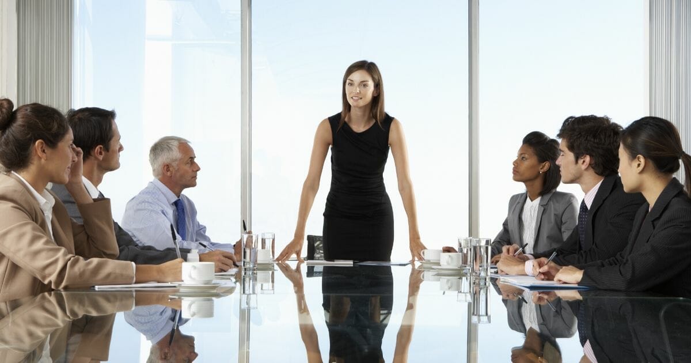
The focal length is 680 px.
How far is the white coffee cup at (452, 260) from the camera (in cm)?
250.0
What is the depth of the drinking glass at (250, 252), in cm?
233.2
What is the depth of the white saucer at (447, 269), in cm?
246.7
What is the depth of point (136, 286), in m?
1.910
